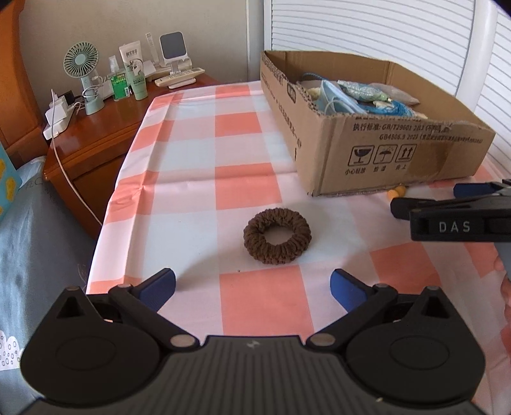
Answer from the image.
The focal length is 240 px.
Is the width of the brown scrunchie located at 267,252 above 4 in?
no
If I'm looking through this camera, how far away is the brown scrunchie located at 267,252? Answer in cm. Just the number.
15.2
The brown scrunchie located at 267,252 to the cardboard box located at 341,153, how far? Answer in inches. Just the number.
3.5
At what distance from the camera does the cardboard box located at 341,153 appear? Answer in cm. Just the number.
15.9
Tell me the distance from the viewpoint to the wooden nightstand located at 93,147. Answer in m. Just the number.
0.390
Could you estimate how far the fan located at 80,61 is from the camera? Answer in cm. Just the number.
39.2
